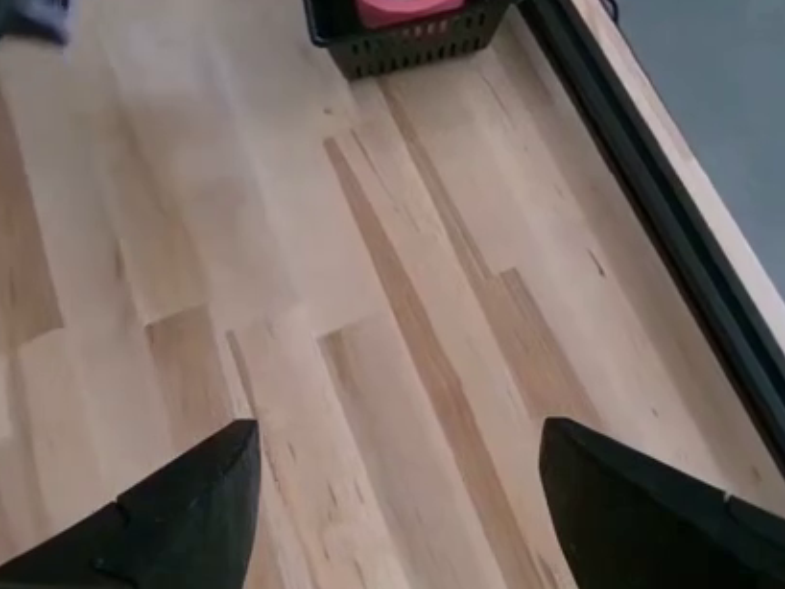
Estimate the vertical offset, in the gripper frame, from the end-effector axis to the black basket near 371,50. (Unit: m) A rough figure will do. Up by 0.08 meters.
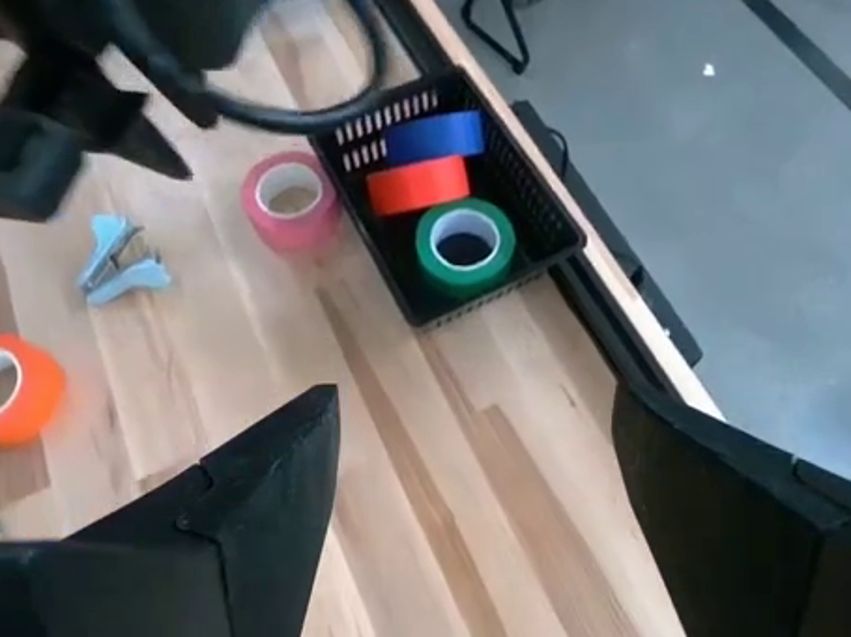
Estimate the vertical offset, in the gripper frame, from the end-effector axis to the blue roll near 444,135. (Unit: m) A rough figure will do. Up by 0.02 meters.
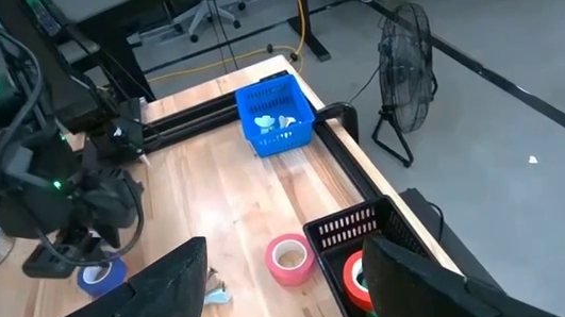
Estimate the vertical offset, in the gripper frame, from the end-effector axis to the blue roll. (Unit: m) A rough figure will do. Down by 0.23 meters.
